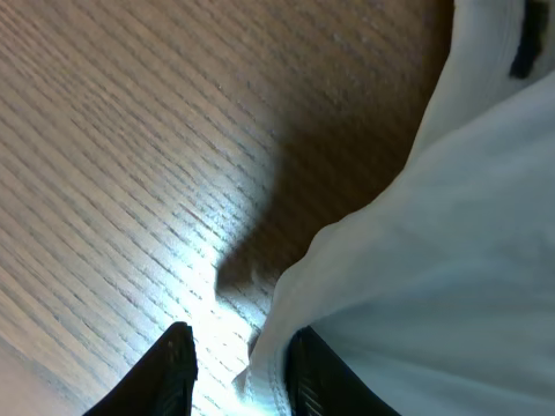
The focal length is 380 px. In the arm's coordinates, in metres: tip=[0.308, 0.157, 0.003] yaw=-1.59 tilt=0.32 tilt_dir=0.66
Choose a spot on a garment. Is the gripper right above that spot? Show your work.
Garment: at (446, 287)
Going straight down, the gripper lands at: (246, 314)
Error right in the picture ≈ 0.051 m
Error up in the picture ≈ 0.015 m
Picture right, in the arm's axes = (cos(yaw), sin(yaw)) = (cos(-1.59), sin(-1.59)) = (-0.019, -1.000)
Picture up, in the arm's axes = (-sin(yaw), cos(yaw)) = (1.000, -0.019)
Move = error right × picture right + error up × picture up = 0.051 × (-0.019, -1.000) + 0.015 × (1.000, -0.019) = (0.014, -0.051) m
Goal = tip + move = (0.308, 0.157) + (0.014, -0.051) = (0.322, 0.106) m
Distance to move = √(0.014² + (-0.051)²) = 0.053 m
Lined up (within 0.02 m)? 0.053 ≥ 0.02, so no
